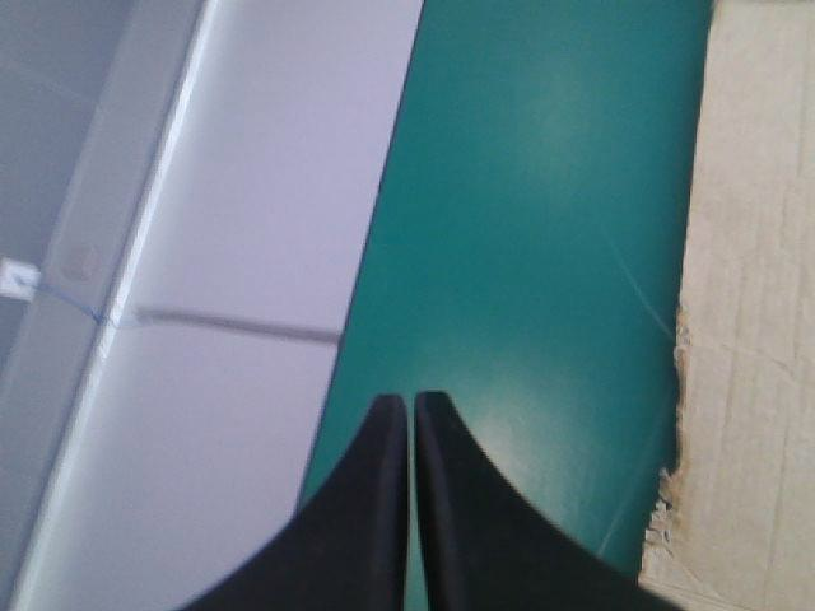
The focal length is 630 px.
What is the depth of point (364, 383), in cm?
35.6
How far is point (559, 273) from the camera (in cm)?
31.9
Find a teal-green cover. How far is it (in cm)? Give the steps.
Location: (516, 292)
Edges: (373, 218), (678, 289)
Size in pixels = √((678 − 373)² + (289 − 218)²) = 313 px
True size ≈ 17.5 cm
Distance from the camera = focal length × true size / size in pixels = 630 × 17.5 / 313 = 35.2 cm
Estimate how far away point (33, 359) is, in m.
0.502
